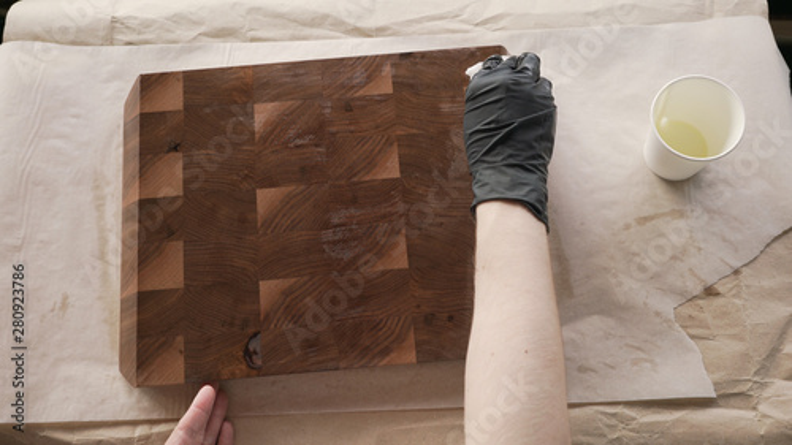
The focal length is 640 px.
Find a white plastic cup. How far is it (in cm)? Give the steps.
Location: (693, 125)
Edge pixels: (653, 170), (727, 86)
Apparent span = √((727 − 653)² + (170 − 86)²) = 112 px
True span ≈ 10.3 cm
Distance = focal length × true span ÷ apparent span = 640 × 10.3 ÷ 112 = 58.9 cm
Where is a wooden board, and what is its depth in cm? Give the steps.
Location: (295, 219)
Edge pixels: (121, 289), (463, 149)
Apparent span = √((463 − 121)² + (289 − 149)²) = 370 px
True span ≈ 34.1 cm
Distance = focal length × true span ÷ apparent span = 640 × 34.1 ÷ 370 = 59.0 cm
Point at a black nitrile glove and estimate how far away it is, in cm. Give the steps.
Location: (510, 132)
Edge pixels: (507, 59), (514, 200)
Apparent span = √((514 − 507)² + (200 − 59)²) = 141 px
True span ≈ 12.7 cm
Distance = focal length × true span ÷ apparent span = 640 × 12.7 ÷ 141 = 57.6 cm
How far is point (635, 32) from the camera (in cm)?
66.7
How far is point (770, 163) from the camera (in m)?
0.627
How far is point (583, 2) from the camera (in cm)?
68.3
